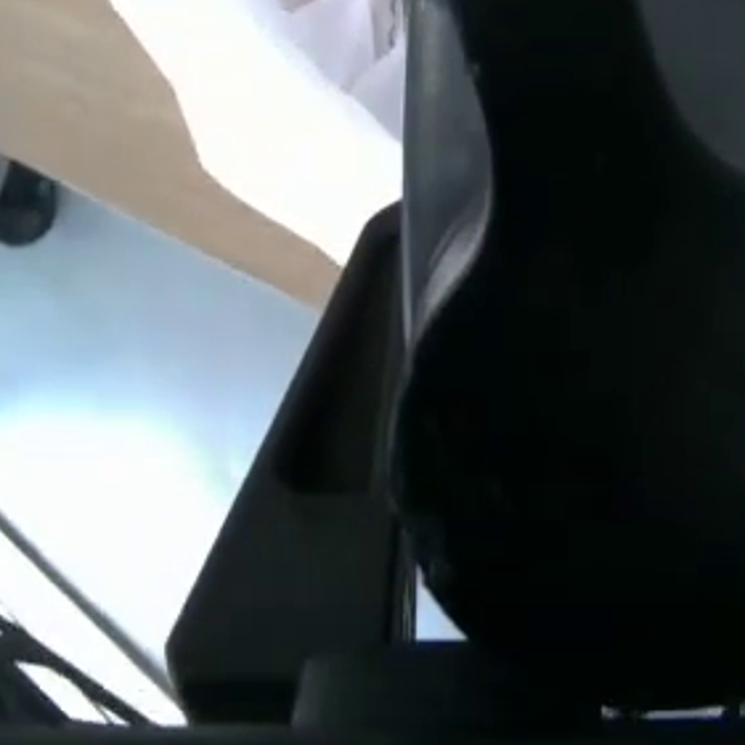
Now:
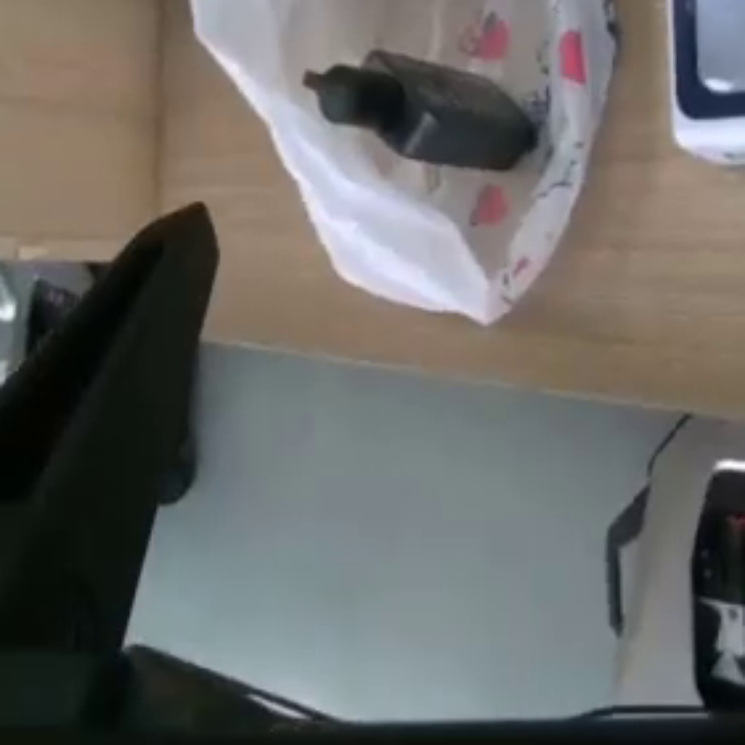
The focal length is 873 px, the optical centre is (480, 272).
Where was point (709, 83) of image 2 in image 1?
out of view
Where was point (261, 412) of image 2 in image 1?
hidden
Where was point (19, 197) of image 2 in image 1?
out of view
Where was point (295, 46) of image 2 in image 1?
out of view
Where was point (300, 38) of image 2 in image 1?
out of view
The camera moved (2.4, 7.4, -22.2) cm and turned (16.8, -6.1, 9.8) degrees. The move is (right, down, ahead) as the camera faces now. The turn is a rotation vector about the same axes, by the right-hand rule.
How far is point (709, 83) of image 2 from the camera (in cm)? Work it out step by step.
In image 1: out of view, so can't triangulate
Depth ≈ 40.1 cm
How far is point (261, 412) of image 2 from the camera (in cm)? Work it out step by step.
In image 1: hidden, so can't triangulate
Depth ≈ 188.4 cm
